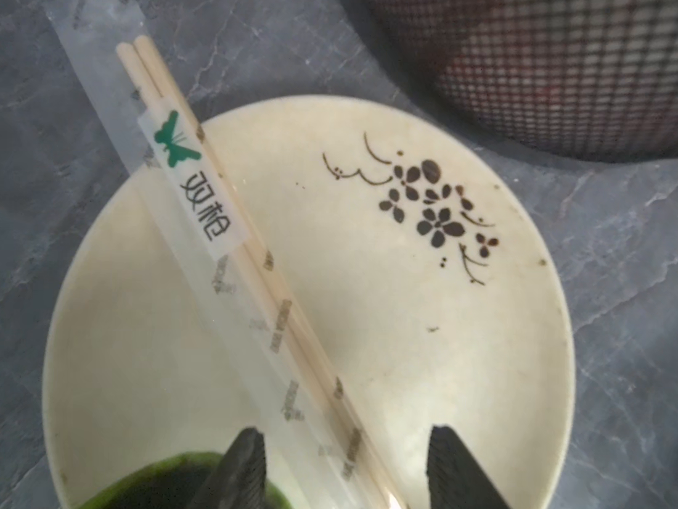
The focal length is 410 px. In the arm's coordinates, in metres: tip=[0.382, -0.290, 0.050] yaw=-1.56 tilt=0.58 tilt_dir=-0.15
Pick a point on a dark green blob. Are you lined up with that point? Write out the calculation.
Dark green blob: at (142, 501)
Spot straight below the gripper: (337, 412)
Gap right in the image ≈ -0.054 m
Gap up in the image ≈ -0.024 m
Image right, in the arm's axes = (cos(yaw), sin(yaw)) = (cos(-1.56), sin(-1.56)) = (0.011, -1.000)
Image up, in the arm's axes = (-sin(yaw), cos(yaw)) = (1.000, 0.011)
Move = gap right * image right + gap up * image up = -0.054 * (0.011, -1.000) + (-0.024) * (1.000, 0.011) = (-0.025, 0.054) m
Target = tip + move = (0.382, -0.290) + (-0.025, 0.054) = (0.357, -0.236) m
Length of the move = sqrt((-0.025)^2 + 0.054^2) = 0.060 m
Lined up (within 0.02 m)? 0.060 >= 0.02, so no
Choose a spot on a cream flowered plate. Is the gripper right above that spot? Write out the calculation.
Cream flowered plate: at (397, 322)
Spot straight below the gripper: (337, 412)
Gap right in the image ≈ 0.021 m
Gap up in the image ≈ 0.020 m
Image right, in the arm's axes = (cos(yaw), sin(yaw)) = (cos(-1.56), sin(-1.56)) = (0.011, -1.000)
Image up, in the arm's axes = (-sin(yaw), cos(yaw)) = (1.000, 0.011)
Move = gap right * image right + gap up * image up = 0.021 * (0.011, -1.000) + 0.020 * (1.000, 0.011) = (0.020, -0.021) m
Target = tip + move = (0.382, -0.290) + (0.020, -0.021) = (0.402, -0.311) m
Length of the move = sqrt(0.020^2 + (-0.021)^2) = 0.029 m
Lined up (within 0.02 m)? 0.029 >= 0.02, so no
